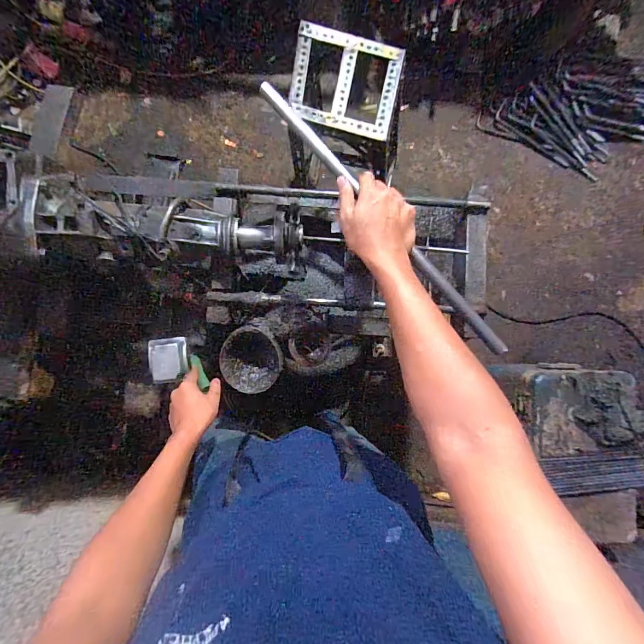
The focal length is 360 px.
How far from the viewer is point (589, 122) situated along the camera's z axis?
1429mm

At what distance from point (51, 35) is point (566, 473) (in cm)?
231.2

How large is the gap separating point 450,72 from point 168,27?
1.06 meters

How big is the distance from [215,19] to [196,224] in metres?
1.18

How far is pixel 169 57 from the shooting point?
137.5 cm

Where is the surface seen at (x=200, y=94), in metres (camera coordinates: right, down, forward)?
(-0.457, -0.856, 1.357)

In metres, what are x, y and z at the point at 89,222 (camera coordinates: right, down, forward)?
(-0.363, -0.156, 0.561)

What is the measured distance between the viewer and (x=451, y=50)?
1279mm

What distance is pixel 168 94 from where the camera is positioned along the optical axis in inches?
54.37

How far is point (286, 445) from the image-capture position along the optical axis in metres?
0.53

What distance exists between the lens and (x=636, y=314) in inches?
60.95

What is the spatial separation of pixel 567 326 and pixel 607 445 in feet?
1.83

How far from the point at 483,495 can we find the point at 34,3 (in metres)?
2.02

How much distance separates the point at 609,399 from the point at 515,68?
1.24m

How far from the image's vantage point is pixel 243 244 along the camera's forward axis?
620 millimetres

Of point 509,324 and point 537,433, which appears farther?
point 509,324

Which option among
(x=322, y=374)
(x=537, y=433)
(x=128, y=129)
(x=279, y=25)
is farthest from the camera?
(x=128, y=129)

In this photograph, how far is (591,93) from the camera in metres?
1.39

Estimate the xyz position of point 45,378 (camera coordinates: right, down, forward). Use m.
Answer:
(-0.831, 0.170, 1.082)

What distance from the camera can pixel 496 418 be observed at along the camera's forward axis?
319mm

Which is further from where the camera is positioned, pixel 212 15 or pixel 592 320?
pixel 592 320

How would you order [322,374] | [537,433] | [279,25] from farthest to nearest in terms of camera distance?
[279,25], [537,433], [322,374]

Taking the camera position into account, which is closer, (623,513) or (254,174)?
(623,513)
